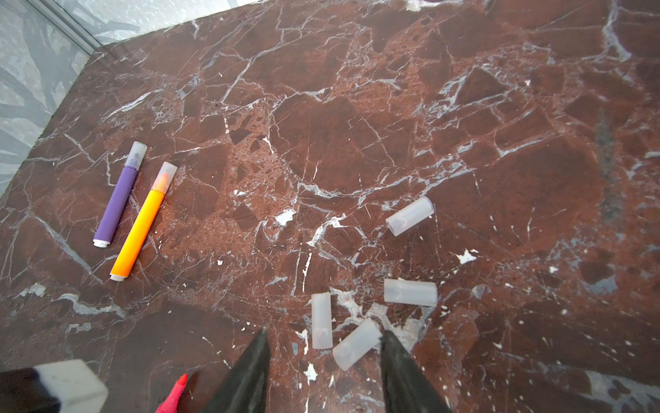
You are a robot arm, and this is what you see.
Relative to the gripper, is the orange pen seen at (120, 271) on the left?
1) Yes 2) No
1
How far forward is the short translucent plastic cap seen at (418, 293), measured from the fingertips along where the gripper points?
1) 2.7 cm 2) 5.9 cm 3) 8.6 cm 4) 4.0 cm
2
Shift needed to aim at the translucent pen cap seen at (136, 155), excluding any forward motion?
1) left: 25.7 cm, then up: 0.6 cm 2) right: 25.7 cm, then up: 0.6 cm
1
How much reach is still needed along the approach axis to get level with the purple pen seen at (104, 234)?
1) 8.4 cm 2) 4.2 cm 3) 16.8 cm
3
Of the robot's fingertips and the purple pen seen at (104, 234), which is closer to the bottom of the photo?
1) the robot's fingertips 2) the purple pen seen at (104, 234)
1
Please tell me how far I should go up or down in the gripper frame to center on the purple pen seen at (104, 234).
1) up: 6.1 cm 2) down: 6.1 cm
2
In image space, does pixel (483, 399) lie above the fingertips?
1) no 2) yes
1
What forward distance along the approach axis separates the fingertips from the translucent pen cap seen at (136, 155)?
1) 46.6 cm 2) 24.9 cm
2
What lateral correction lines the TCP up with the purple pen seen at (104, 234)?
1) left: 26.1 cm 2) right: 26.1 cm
1
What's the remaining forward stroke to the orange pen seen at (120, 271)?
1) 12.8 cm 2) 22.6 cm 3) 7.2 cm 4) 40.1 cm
1
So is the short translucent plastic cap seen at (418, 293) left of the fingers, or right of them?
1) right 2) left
1
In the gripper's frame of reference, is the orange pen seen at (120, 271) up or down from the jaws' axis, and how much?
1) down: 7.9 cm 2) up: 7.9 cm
1
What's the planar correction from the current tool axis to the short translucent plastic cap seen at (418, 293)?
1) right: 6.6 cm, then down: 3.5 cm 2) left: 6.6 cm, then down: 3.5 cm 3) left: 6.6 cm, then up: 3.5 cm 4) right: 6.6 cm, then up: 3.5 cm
1
